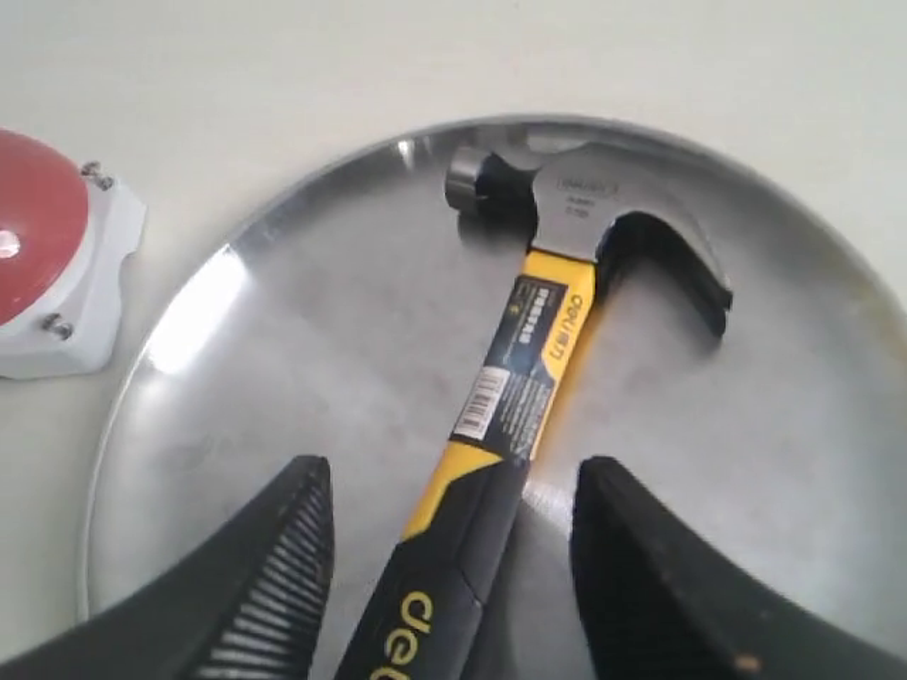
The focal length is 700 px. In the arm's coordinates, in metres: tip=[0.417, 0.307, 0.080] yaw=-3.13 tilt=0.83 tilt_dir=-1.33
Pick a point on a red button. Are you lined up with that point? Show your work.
Red button: at (43, 187)
Going straight down, the gripper lands at: (523, 563)
Gap right in the picture ~ -0.163 m
Gap up in the picture ~ 0.125 m
Picture right, in the arm's axes = (cos(yaw), sin(yaw)) = (cos(-3.13), sin(-3.13)) = (-1.000, -0.012)
Picture up, in the arm's axes = (-sin(yaw), cos(yaw)) = (0.012, -1.000)
Move = gap right * picture right + gap up * picture up = -0.163 * (-1.000, -0.012) + 0.125 * (0.012, -1.000) = (0.165, -0.123) m
Target = tip + move = (0.417, 0.307) + (0.165, -0.123) = (0.582, 0.184) m
Distance to move = sqrt(0.165**2 + (-0.123)**2) = 0.206 m
Lined up (within 0.02 m)? 0.206 >= 0.02, so no
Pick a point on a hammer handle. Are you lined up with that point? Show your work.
Hammer handle: at (417, 629)
Going straight down, the gripper lands at: (523, 563)
Gap right in the picture ~ -0.023 m
Gap up in the picture ~ -0.019 m
Picture right, in the arm's axes = (cos(yaw), sin(yaw)) = (cos(-3.13), sin(-3.13)) = (-1.000, -0.012)
Picture up, in the arm's axes = (-sin(yaw), cos(yaw)) = (0.012, -1.000)
Move = gap right * picture right + gap up * picture up = -0.023 * (-1.000, -0.012) + (-0.019) * (0.012, -1.000) = (0.023, 0.019) m
Target = tip + move = (0.417, 0.307) + (0.023, 0.019) = (0.440, 0.326) m
Distance to move = sqrt(0.023**2 + 0.019**2) = 0.030 m
Lined up (within 0.02 m)? 0.030 >= 0.02, so no
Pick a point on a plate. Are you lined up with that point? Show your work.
Plate: at (329, 336)
Going straight down, the gripper lands at: (523, 563)
Gap right in the picture ~ -0.069 m
Gap up in the picture ~ 0.079 m
Picture right, in the arm's axes = (cos(yaw), sin(yaw)) = (cos(-3.13), sin(-3.13)) = (-1.000, -0.012)
Picture up, in the arm's axes = (-sin(yaw), cos(yaw)) = (0.012, -1.000)
Move = gap right * picture right + gap up * picture up = -0.069 * (-1.000, -0.012) + 0.079 * (0.012, -1.000) = (0.070, -0.078) m
Target = tip + move = (0.417, 0.307) + (0.070, -0.078) = (0.487, 0.229) m
Distance to move = sqrt(0.070**2 + (-0.078)**2) = 0.105 m
Lined up (within 0.02 m)? 0.105 >= 0.02, so no
